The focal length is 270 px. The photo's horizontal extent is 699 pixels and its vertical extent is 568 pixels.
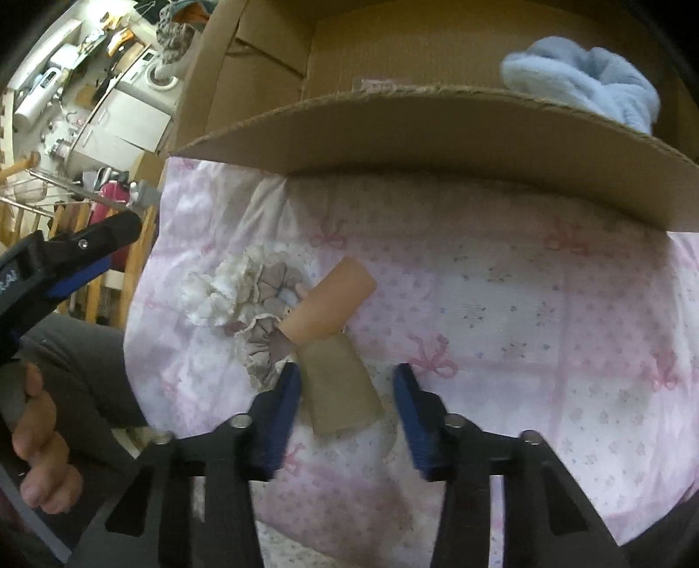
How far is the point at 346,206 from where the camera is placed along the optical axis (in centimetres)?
15.1

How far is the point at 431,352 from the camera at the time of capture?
0.119 metres

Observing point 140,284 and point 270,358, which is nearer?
point 270,358

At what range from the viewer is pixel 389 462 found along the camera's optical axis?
10.8 centimetres

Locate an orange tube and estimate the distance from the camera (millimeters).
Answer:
[332,304], 127 millimeters

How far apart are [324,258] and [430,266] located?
60 mm

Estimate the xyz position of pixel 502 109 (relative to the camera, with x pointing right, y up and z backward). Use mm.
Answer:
(37, 47, -44)

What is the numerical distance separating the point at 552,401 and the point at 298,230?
16.7 cm

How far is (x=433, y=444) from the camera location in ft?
0.231

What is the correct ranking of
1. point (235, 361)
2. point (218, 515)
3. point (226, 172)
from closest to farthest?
point (218, 515) < point (235, 361) < point (226, 172)

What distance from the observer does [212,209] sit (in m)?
0.205

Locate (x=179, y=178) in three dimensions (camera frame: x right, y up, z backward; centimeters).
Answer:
(-21.6, 16.0, -27.0)

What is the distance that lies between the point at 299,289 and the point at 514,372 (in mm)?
118

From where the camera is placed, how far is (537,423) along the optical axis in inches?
3.38

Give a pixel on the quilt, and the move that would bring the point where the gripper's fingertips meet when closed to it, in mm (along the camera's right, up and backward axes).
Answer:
(503, 315), offset (69, 31, 23)

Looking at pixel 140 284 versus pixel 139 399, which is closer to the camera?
pixel 139 399

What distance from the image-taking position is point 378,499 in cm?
10.1

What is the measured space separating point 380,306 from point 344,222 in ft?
0.178

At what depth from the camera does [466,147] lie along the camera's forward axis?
8.1 centimetres
